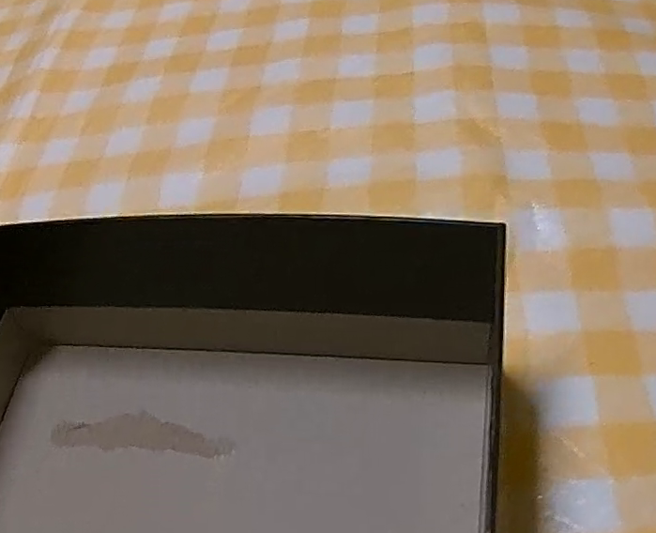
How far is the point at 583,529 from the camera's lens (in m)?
0.193

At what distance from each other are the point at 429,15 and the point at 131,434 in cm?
27.2

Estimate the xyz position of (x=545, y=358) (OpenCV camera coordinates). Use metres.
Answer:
(0.076, 0.032, 0.235)

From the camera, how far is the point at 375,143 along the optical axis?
1.037ft

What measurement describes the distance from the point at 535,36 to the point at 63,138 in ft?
0.842

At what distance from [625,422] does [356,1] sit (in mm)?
289

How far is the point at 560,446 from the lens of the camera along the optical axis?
213 mm

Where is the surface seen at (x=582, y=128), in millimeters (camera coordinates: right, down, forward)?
(115, -68, 307)

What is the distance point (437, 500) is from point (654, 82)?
253 millimetres

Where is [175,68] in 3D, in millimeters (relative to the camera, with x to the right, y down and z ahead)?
(-89, -113, 380)

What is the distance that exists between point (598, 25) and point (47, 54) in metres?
0.326

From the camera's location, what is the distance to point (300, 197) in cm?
30.2

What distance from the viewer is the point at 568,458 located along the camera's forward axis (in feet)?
0.687

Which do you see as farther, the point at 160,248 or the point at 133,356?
the point at 133,356

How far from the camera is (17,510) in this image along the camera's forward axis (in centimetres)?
20.9

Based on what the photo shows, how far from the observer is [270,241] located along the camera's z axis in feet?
0.651

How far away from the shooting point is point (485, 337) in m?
0.207

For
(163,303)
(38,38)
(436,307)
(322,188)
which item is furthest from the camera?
(38,38)

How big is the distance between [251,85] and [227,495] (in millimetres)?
225

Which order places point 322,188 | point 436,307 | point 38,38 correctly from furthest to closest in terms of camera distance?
1. point 38,38
2. point 322,188
3. point 436,307

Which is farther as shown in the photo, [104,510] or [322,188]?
[322,188]

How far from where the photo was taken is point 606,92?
1.055 feet
